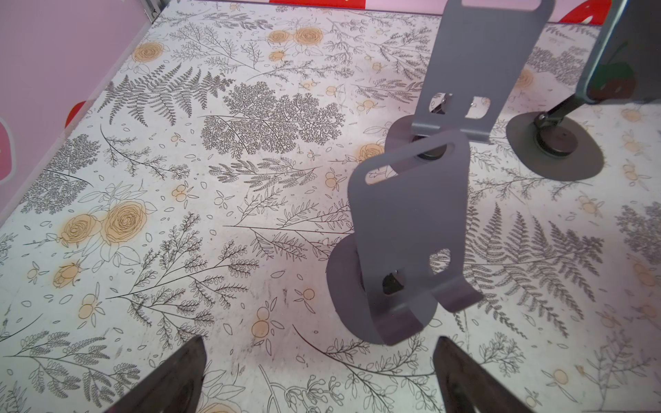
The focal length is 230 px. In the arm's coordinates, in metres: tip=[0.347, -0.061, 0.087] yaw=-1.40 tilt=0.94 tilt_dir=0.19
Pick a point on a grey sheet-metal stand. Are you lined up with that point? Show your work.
Grey sheet-metal stand: at (386, 290)
Spot straight below the gripper: (322, 347)
Error right in the image ≈ 0.035 m
Error up in the image ≈ 0.026 m
Image right, in the arm's axes = (cos(yaw), sin(yaw)) = (cos(-1.40), sin(-1.40)) = (0.170, -0.985)
Image up, in the arm's axes = (-sin(yaw), cos(yaw)) = (0.985, 0.170)
Move = error right · image right + error up · image up = 0.035 · (0.170, -0.985) + 0.026 · (0.985, 0.170) = (0.032, -0.030) m
Target = tip + move = (0.347, -0.061) + (0.032, -0.030) = (0.379, -0.091) m
Length of the move = √(0.032² + (-0.030)²) = 0.044 m
Lined up (within 0.02 m)? 0.044 ≥ 0.02, so no
